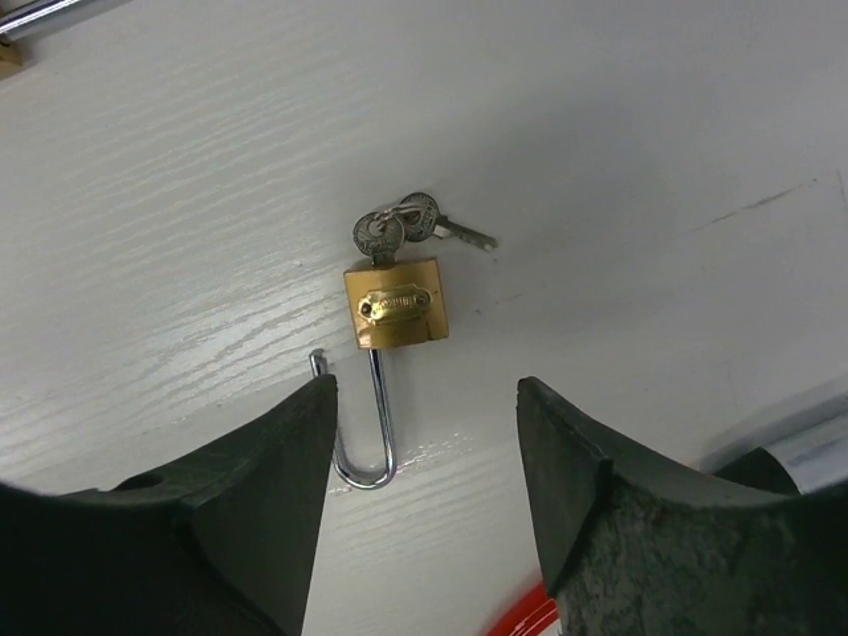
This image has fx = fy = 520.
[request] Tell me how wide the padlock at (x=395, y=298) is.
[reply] A gripper closing on the padlock at (x=395, y=298) needs an opening of about 0.030 metres.
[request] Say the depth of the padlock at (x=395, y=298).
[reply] Measured from the camera, the padlock at (x=395, y=298) is 0.161 metres away.
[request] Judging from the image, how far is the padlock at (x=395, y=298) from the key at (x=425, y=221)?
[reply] Going straight from the padlock at (x=395, y=298) to the key at (x=425, y=221) covers 0.027 metres.
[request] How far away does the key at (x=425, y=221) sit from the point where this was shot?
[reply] In camera coordinates, the key at (x=425, y=221) has a depth of 0.165 metres.
